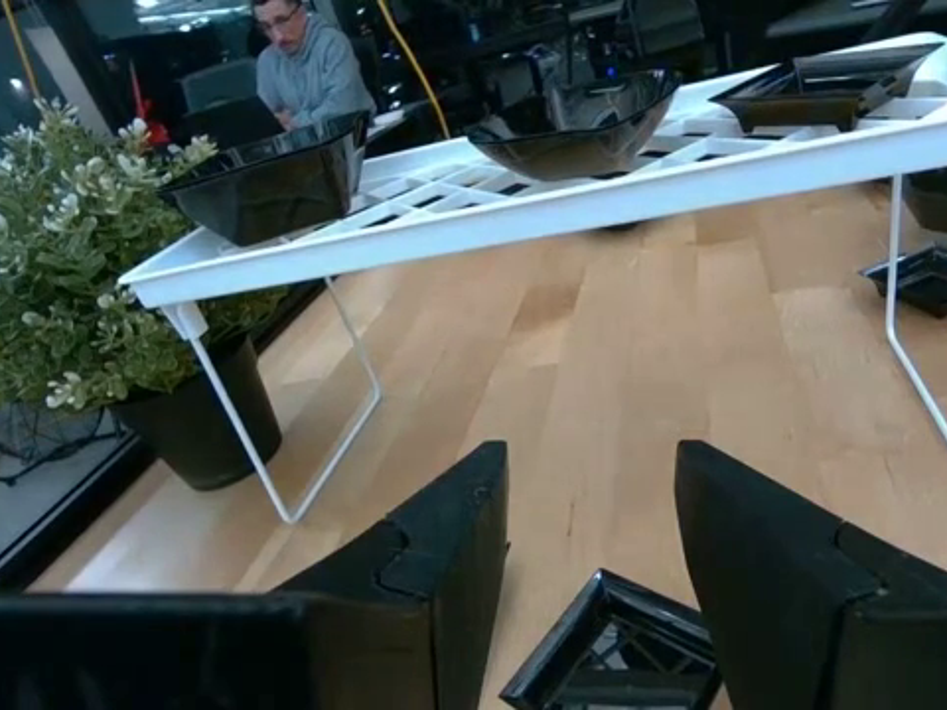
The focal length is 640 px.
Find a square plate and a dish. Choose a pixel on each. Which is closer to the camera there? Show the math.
Square plate: pixel (946, 275), depth ~ 36.3 cm
Dish: pixel (569, 135), depth ~ 22.2 cm
Comparison: 22.2 < 36.3
Answer: dish
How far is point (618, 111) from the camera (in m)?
0.259
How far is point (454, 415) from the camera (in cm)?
40.2
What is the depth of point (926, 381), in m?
0.320
